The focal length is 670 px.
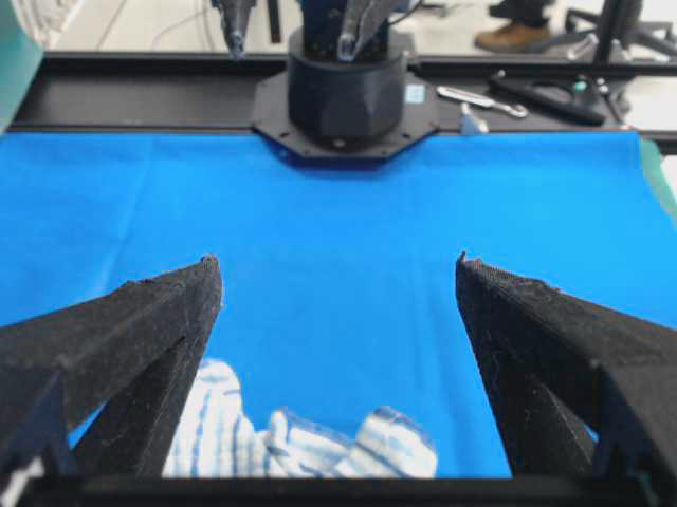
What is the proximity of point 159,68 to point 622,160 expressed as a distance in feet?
1.91

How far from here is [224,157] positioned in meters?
0.72

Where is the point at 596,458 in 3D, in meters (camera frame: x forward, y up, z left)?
(0.093, -0.029, -0.037)

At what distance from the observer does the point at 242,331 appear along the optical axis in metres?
0.52

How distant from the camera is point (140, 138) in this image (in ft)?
2.41

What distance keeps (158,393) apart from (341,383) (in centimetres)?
35.3

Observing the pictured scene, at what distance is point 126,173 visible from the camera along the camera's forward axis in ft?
2.29

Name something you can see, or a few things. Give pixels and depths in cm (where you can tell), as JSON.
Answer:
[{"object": "black stand", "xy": [618, 20], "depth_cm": 83.3}, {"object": "metal wrench", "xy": [485, 101], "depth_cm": 82.3}, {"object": "brown shoe", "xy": [505, 38]}, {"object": "black frame rail", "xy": [138, 101], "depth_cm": 82.8}, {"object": "pale floor", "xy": [127, 20]}]

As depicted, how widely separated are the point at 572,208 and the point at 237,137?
0.36 meters

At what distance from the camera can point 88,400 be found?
100mm

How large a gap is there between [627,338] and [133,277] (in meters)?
0.52

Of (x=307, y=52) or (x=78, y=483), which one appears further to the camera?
(x=307, y=52)

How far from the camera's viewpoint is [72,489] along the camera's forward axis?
0.10 metres

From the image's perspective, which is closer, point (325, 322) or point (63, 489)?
point (63, 489)

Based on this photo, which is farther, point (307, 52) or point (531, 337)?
point (307, 52)

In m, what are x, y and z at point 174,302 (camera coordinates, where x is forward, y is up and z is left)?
(0.134, -0.011, 0.030)

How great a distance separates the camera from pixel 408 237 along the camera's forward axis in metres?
0.61

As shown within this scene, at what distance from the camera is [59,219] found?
25.18 inches
